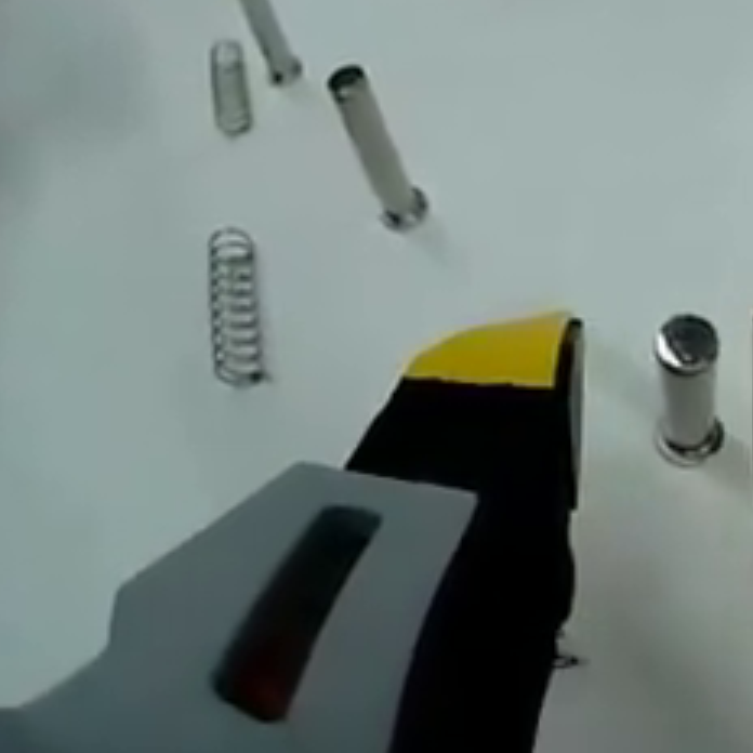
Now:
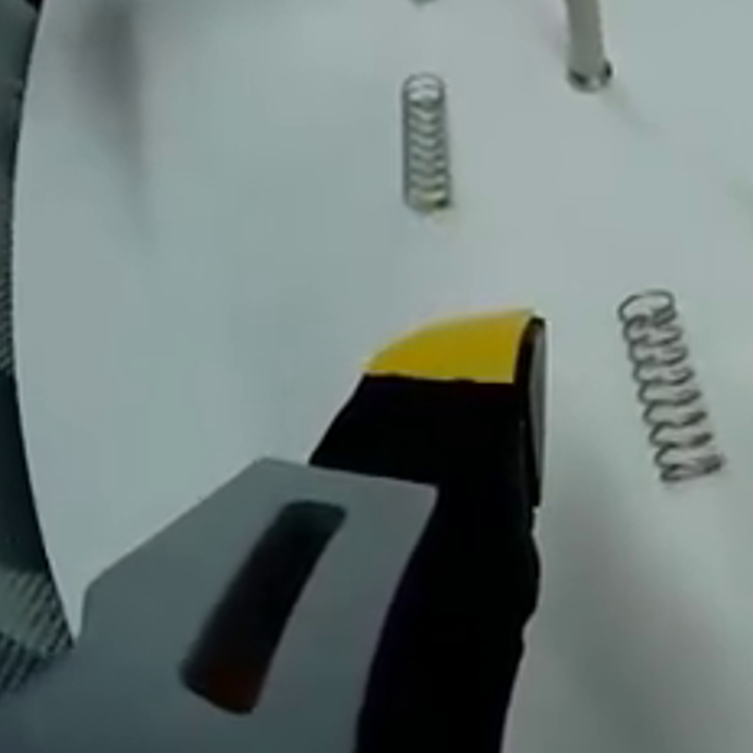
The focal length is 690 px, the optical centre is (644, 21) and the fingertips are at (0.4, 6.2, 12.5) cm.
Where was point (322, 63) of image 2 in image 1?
[137, 216]
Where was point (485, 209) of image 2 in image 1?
[301, 376]
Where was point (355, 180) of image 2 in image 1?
[171, 352]
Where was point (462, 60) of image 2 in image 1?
[273, 203]
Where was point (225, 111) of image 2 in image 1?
[52, 279]
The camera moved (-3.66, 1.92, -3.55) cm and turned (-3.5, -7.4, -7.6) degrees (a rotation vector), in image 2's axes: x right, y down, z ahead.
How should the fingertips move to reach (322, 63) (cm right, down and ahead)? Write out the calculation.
In image 1: (137, 216)
Lens distortion: too large to triangulate
Depth ≈ 26.2 cm
Right of the camera ≈ -13.2 cm
Down from the camera ≈ 1.7 cm
From the fingertips = (right, down, depth) - fingertips = (-13.2, 1.7, 26.2) - (0.4, 6.2, 12.5) = (-13.6, -4.5, 13.7) cm
Is that point where the fingertips would close? no
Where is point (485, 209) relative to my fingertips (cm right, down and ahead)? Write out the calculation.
In image 1: (301, 376)
Lens distortion: too large to triangulate
Depth ≈ 20.7 cm
Right of the camera ≈ -5.0 cm
Down from the camera ≈ 5.9 cm
From the fingertips = (right, down, depth) - fingertips = (-5.0, 5.9, 20.7) - (0.4, 6.2, 12.5) = (-5.4, -0.3, 8.2) cm
Is that point where the fingertips would close? no
